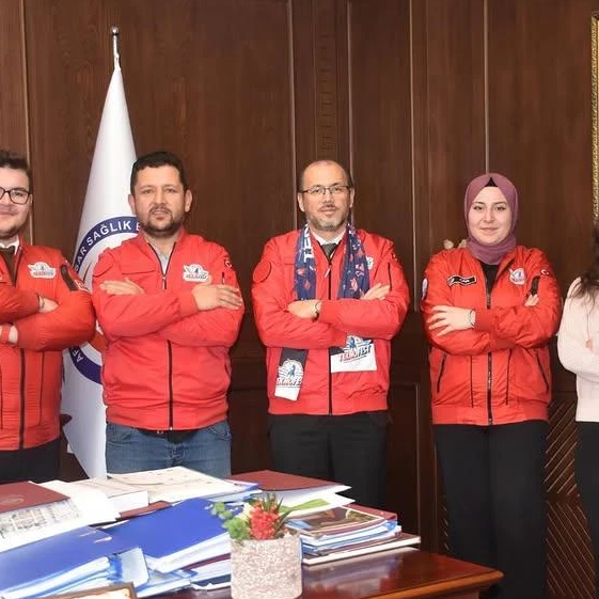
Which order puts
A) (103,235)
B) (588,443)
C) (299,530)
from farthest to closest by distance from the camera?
1. (103,235)
2. (588,443)
3. (299,530)

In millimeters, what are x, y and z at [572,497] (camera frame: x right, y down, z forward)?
(1057, 764, 3901)

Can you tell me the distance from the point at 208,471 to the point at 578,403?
129 centimetres

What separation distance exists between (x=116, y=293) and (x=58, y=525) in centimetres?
179

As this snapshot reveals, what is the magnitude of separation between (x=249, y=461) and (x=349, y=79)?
1.83 metres

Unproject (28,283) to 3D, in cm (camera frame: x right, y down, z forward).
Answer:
(-91, -5, 343)

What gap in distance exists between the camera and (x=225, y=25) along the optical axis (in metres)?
4.56

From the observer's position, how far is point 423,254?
171 inches

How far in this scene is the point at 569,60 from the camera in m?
3.99

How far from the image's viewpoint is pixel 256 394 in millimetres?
4586

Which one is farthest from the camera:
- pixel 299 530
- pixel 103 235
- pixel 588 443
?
pixel 103 235

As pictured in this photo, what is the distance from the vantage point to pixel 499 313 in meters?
3.48

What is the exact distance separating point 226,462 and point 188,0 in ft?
6.97

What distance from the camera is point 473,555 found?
3583mm

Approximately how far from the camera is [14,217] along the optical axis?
3407 millimetres

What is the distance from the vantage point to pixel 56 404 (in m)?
3.42

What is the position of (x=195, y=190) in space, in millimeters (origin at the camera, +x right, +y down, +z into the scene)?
(-456, -479, 4473)

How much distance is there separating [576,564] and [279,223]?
1961 mm

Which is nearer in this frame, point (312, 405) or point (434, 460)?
point (312, 405)

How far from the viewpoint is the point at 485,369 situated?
3547 millimetres

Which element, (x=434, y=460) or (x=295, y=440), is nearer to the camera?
(x=295, y=440)

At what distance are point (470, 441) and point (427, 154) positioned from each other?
1.37 m
